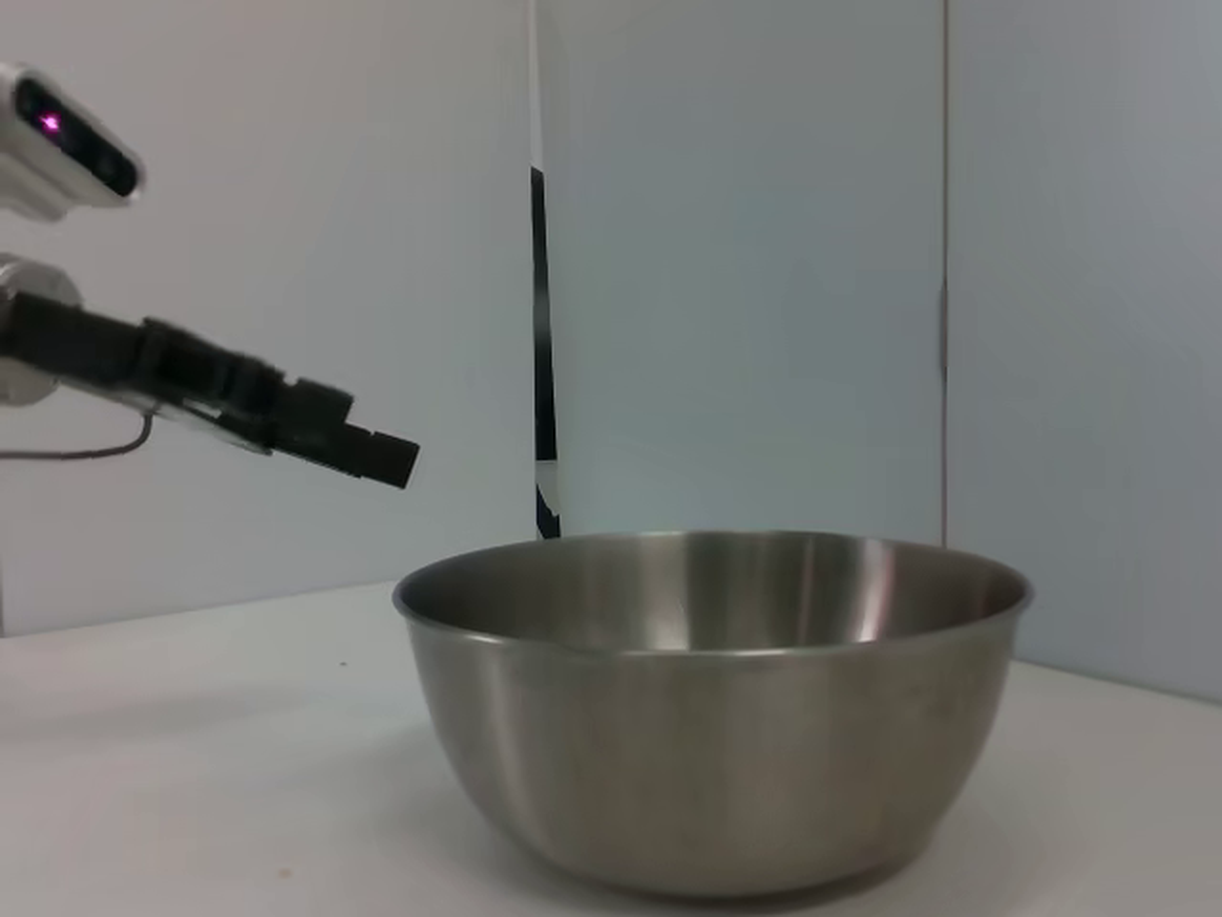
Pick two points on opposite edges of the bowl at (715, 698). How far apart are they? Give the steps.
Real size ≈ 17.8 cm
Edge pixels: (432, 714), (995, 714)
Size in pixels = 995 − 432 = 563 px
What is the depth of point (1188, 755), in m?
0.500
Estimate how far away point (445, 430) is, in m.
0.940
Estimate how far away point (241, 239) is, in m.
0.822
